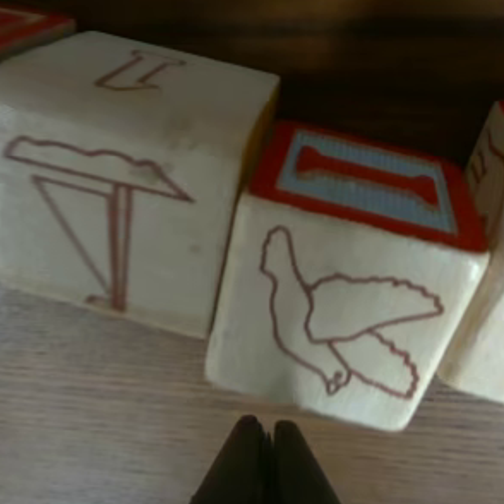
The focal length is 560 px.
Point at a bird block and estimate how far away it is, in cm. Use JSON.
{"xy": [359, 254], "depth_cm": 6.4}
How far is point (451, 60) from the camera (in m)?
0.08
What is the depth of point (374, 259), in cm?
6.4
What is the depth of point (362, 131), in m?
0.09
